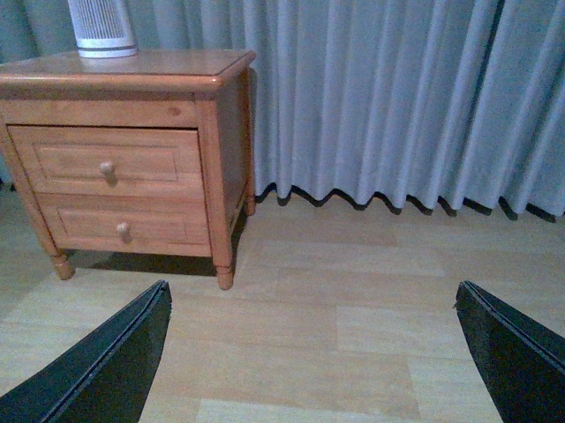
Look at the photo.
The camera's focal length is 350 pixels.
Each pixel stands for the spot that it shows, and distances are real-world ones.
> How far apart, point to point, are point x=107, y=107 and point x=137, y=122?
56 mm
> Is point x=239, y=320 more in the foreground than point x=107, y=107? Yes or no?
no
> How far off is point x=26, y=169 from whoever took this picture?
697 mm
> What is the depth value of point x=28, y=177?
705 mm
> Point x=367, y=247 nearer to the lens than point x=137, y=122? Yes or no?
no
> I need to know: is point x=345, y=100 over 700 mm from the camera? Yes or no?
yes
